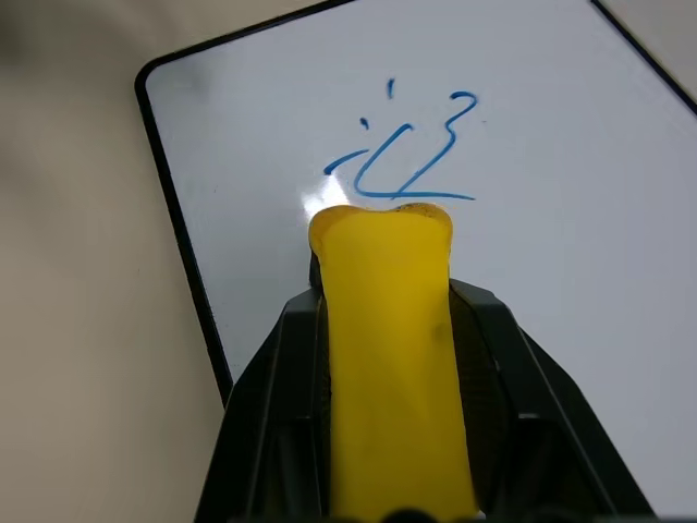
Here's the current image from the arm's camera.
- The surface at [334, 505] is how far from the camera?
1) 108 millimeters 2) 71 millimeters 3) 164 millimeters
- 2) 71 millimeters
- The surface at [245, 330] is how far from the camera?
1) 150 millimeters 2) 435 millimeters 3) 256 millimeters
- 1) 150 millimeters
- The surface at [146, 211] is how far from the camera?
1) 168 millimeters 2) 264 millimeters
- 1) 168 millimeters
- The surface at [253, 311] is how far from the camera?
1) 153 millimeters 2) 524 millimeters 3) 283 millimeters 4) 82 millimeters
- 1) 153 millimeters
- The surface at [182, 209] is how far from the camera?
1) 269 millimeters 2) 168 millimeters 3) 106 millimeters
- 2) 168 millimeters
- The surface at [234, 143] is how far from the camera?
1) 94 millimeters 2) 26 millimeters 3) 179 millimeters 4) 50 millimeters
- 3) 179 millimeters
